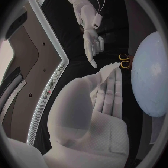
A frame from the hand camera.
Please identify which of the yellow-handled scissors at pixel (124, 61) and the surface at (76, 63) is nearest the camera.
The yellow-handled scissors at pixel (124, 61) is closest.

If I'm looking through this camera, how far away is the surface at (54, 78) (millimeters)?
It's roughly 1244 mm from the lens.

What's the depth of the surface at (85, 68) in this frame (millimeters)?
The camera is 1106 mm from the surface at (85, 68).

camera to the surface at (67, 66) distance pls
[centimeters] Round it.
Estimated at 152 cm.

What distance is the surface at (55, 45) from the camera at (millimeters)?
It's about 1102 mm away.

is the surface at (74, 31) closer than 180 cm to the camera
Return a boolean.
True

